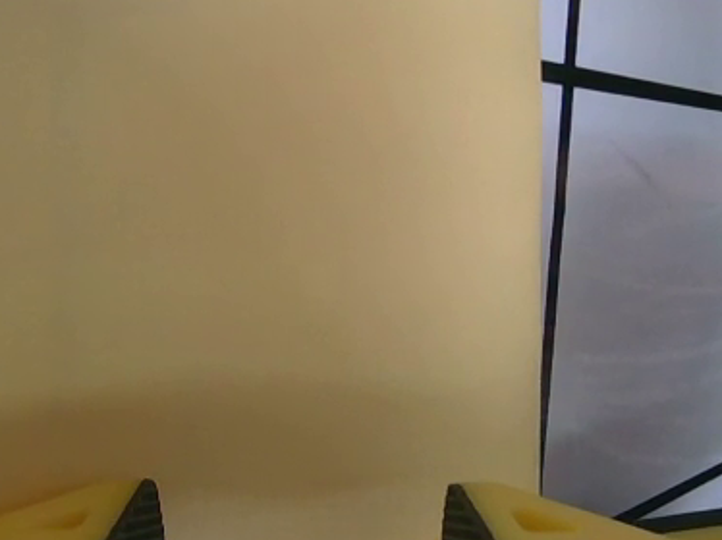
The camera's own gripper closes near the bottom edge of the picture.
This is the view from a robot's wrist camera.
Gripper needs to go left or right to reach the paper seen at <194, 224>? left
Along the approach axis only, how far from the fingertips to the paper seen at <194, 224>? roughly 0.8 in
